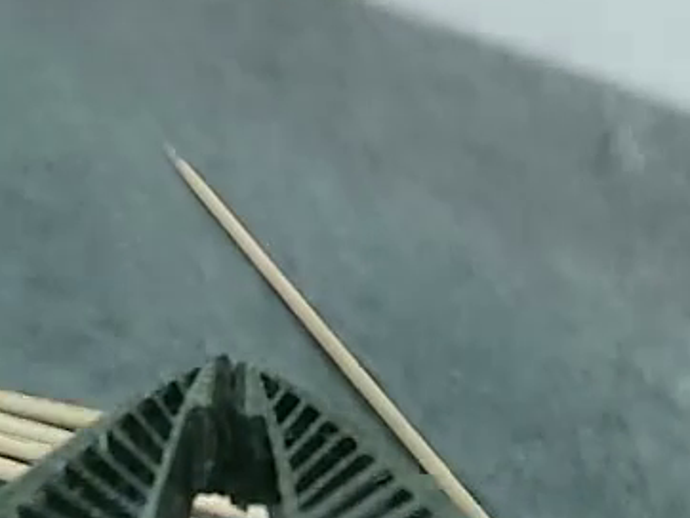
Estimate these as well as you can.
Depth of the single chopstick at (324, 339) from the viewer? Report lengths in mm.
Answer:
327 mm
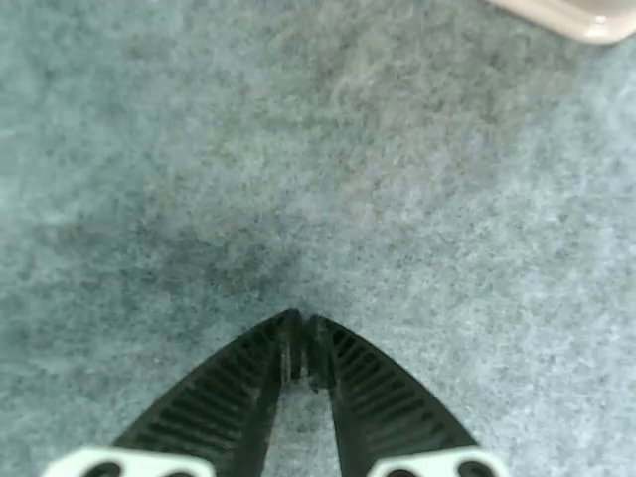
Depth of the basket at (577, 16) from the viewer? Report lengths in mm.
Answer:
145 mm
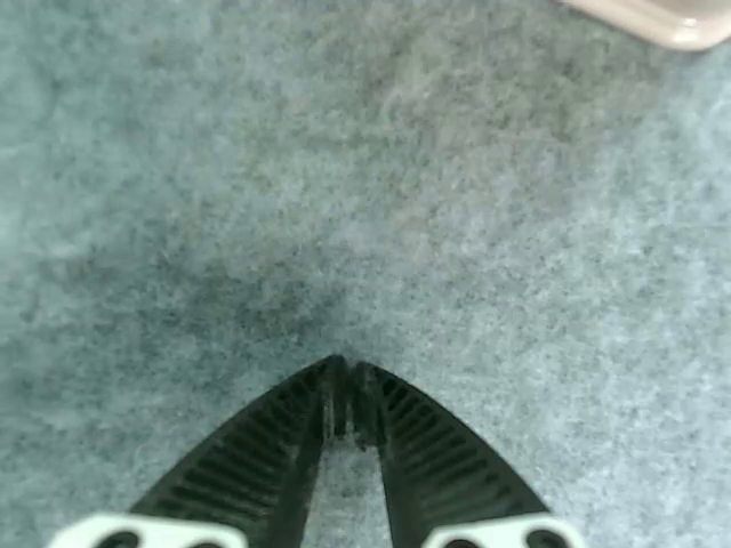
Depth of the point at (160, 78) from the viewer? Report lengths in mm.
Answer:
146 mm
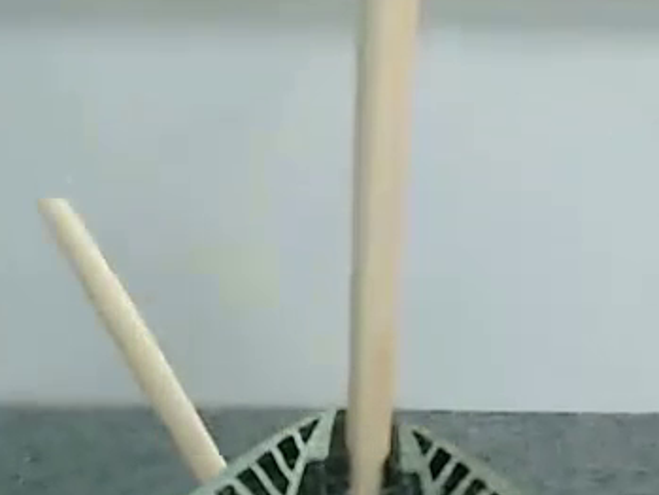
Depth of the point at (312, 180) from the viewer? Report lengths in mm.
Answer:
415 mm
